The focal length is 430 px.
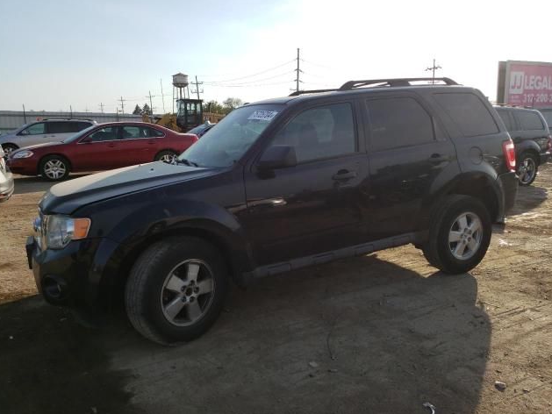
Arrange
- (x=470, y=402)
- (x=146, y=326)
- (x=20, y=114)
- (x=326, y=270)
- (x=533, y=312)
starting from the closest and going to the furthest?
(x=470, y=402) → (x=146, y=326) → (x=533, y=312) → (x=326, y=270) → (x=20, y=114)

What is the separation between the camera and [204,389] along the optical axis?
273 cm

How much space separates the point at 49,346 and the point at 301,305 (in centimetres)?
205

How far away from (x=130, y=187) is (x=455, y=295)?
9.93ft

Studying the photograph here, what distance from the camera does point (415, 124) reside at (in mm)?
4174

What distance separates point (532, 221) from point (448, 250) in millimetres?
3382

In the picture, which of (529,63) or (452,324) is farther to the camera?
(529,63)

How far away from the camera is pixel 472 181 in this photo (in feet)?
14.4

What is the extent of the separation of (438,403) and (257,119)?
2580mm

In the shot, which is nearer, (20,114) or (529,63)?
(529,63)

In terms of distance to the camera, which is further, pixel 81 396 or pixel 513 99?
pixel 513 99

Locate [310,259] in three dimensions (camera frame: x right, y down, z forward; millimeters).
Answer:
(293, 446, 3689)

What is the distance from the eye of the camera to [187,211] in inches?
122

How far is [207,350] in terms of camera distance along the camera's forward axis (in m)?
3.18

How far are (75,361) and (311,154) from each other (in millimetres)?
2391

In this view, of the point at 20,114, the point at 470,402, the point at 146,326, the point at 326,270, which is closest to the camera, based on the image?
the point at 470,402

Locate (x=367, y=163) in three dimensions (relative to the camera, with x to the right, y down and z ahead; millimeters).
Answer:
(812, -386, 3839)

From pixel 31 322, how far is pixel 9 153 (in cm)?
1065

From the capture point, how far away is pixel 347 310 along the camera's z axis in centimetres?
374

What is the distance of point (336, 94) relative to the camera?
3885 mm

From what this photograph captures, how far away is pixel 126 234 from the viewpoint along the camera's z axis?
295 cm

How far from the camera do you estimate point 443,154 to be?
4205 millimetres

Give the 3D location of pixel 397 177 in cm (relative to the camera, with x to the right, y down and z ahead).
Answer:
(111, -27, 397)
